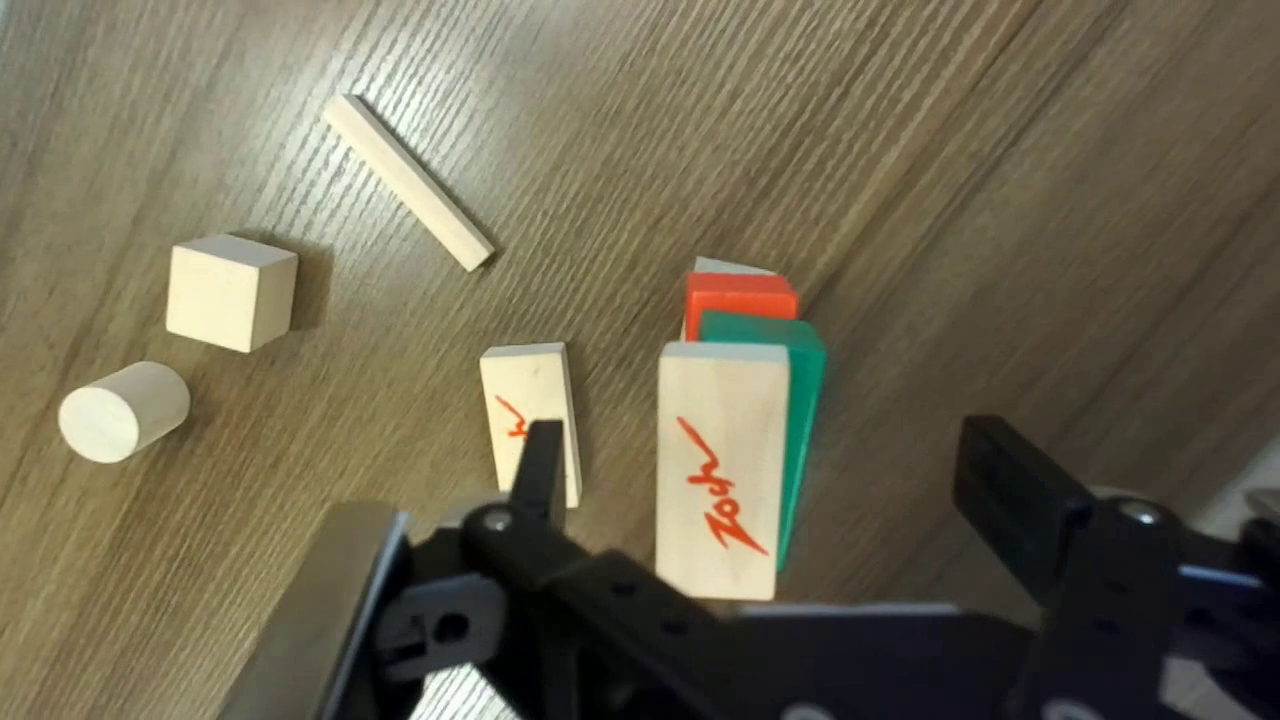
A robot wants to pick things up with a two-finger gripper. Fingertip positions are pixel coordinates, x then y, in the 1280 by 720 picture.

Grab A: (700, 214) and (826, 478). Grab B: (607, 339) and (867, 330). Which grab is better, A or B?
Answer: B

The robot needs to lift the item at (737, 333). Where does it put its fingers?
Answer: [[621, 417], [841, 424]]

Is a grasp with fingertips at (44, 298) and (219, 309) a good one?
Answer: No

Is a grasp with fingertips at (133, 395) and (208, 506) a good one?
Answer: No

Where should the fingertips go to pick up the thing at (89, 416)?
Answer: [[105, 343], [183, 457]]

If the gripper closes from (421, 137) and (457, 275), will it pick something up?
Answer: No

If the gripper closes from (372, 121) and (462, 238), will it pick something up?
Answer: No

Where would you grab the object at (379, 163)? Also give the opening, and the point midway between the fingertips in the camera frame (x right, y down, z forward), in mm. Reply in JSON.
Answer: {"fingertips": [[384, 215], [450, 149]], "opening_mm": 33, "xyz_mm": [-75, -61, 248]}

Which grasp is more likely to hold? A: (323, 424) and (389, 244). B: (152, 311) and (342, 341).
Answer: B

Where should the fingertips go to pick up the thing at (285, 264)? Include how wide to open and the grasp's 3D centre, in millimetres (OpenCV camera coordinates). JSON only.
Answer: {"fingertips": [[205, 368], [265, 182]], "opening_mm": 74, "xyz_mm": [-143, -29, 258]}

